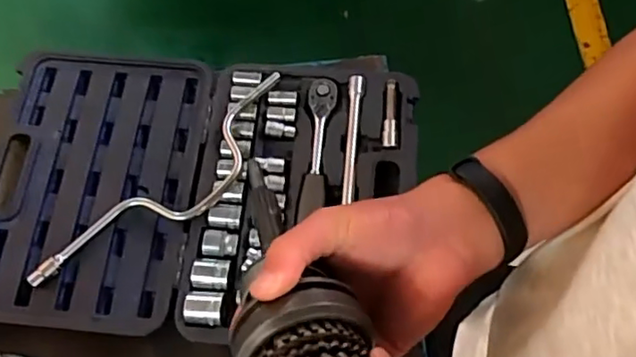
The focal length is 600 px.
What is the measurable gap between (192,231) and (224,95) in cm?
19.4

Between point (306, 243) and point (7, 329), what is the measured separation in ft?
1.943

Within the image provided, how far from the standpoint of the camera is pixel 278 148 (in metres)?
0.799

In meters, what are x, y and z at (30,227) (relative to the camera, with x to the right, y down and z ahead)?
(-0.368, 0.062, 0.769)

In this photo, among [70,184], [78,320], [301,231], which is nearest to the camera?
[301,231]

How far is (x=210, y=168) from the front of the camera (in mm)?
777

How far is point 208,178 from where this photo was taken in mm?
773

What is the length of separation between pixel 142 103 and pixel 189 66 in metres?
0.083

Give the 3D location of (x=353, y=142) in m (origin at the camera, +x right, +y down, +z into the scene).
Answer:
(0.045, -0.047, 0.774)

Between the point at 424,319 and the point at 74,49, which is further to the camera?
the point at 74,49

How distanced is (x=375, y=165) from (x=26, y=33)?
1.588 m

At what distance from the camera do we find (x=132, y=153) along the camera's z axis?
2.641ft

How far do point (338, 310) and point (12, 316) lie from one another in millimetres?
588

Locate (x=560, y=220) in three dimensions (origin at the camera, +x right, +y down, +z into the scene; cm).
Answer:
(14.6, 2.6, 36.1)

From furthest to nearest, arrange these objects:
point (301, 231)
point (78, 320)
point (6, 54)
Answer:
point (6, 54), point (78, 320), point (301, 231)

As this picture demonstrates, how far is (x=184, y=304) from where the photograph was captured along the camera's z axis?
0.705 metres

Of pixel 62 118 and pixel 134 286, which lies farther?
pixel 62 118

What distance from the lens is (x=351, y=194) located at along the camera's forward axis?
753 millimetres

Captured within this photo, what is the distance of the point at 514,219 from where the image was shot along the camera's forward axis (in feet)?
1.105

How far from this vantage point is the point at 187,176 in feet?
2.576

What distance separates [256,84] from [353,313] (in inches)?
22.38

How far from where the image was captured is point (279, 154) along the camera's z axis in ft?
2.614

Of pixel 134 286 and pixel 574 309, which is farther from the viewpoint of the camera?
pixel 134 286
